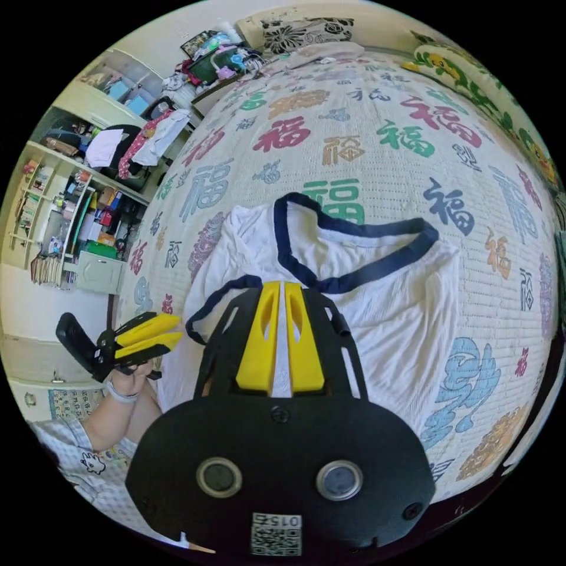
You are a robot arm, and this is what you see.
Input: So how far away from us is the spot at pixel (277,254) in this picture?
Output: Depth: 18.8 cm.
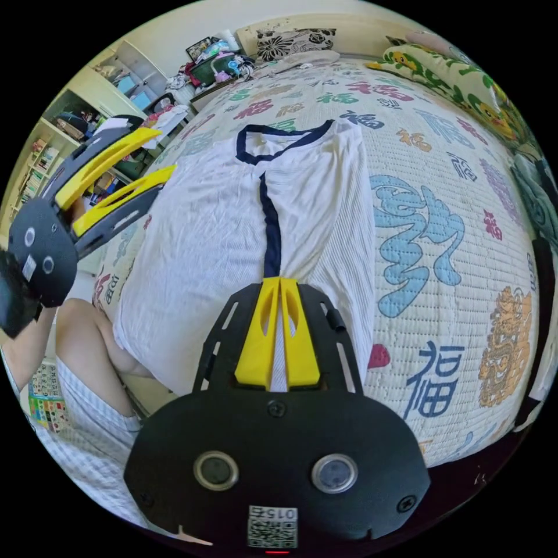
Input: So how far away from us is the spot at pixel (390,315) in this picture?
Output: Depth: 11.3 cm.
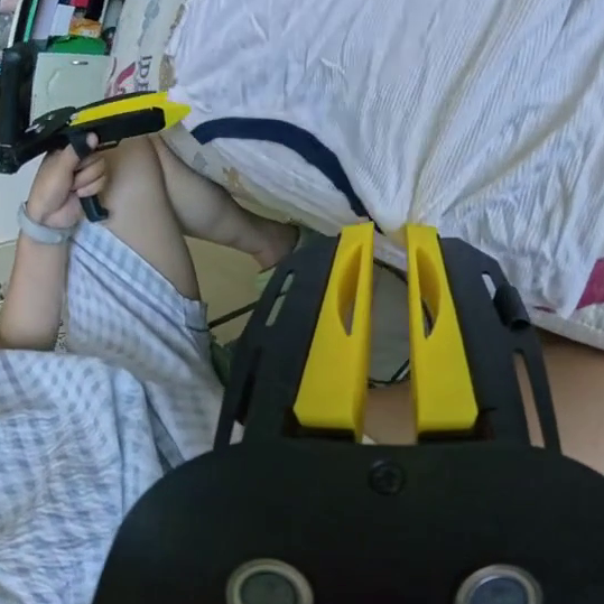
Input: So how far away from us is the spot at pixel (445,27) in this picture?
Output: Depth: 9.2 cm.
